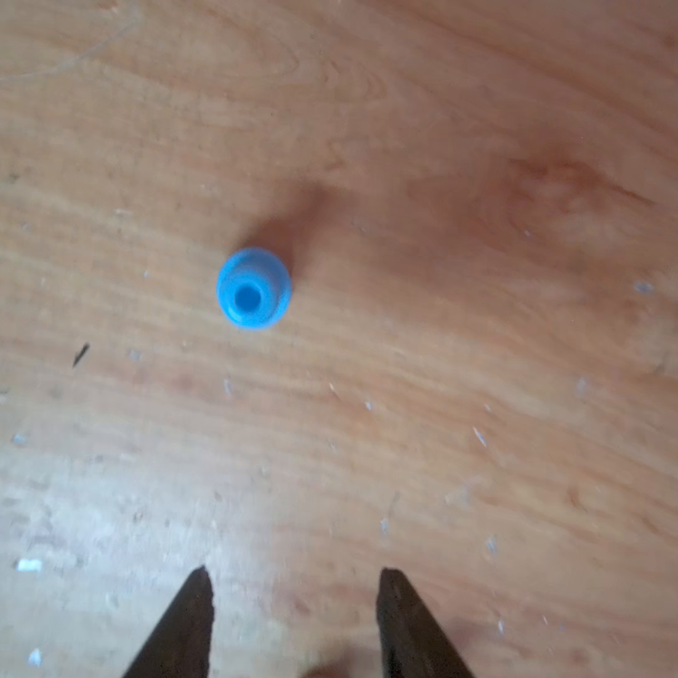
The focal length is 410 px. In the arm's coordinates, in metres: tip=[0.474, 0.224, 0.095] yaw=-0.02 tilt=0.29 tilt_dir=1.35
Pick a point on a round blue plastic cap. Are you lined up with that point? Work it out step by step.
Round blue plastic cap: pixel (254, 286)
Where the gripper would land: (289, 455)
Gap right in the image ≈ -0.011 m
Gap up in the image ≈ 0.066 m
Image right, in the arm's axes = (cos(yaw), sin(yaw)) = (cos(-0.02), sin(-0.02)) = (1.000, -0.020)
Image up, in the arm's axes = (-sin(yaw), cos(yaw)) = (0.020, 1.000)
Move = gap right × image right + gap up × image up = -0.011 × (1.000, -0.020) + 0.066 × (0.020, 1.000) = (-0.010, 0.066) m
New position = tip + move = (0.474, 0.224) + (-0.010, 0.066) = (0.464, 0.290) m
Length of the move = √((-0.010)² + 0.066²) = 0.067 m
Lined up (within 0.02 m)? 0.067 ≥ 0.02, so no
